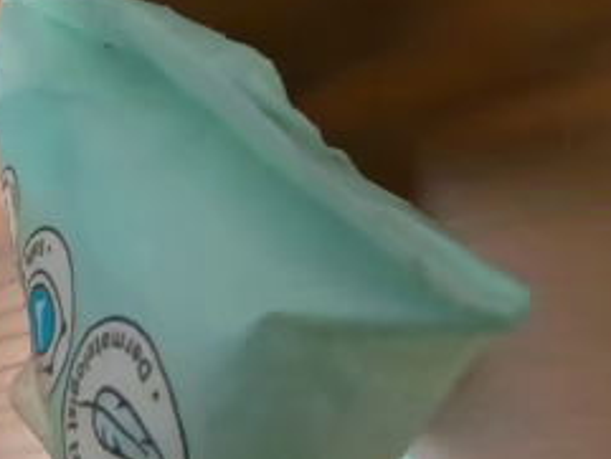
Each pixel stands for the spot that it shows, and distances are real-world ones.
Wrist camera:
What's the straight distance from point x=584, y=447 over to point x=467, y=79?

Measured in 3D, the distance from point x=584, y=447 to point x=467, y=79 is 6.4 centimetres.

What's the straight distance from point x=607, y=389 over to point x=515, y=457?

Measured in 3D, the distance from point x=607, y=389 to point x=515, y=457 is 1.9 centimetres.

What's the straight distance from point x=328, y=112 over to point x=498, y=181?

Measured in 3D, the distance from point x=328, y=112 to point x=498, y=181 is 2.7 centimetres.

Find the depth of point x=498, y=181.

The depth at point x=498, y=181 is 12.7 centimetres.

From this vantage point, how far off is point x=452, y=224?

The depth of point x=452, y=224 is 13.0 centimetres.

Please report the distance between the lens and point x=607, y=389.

The estimated depth of point x=607, y=389 from the camera is 13.8 centimetres.

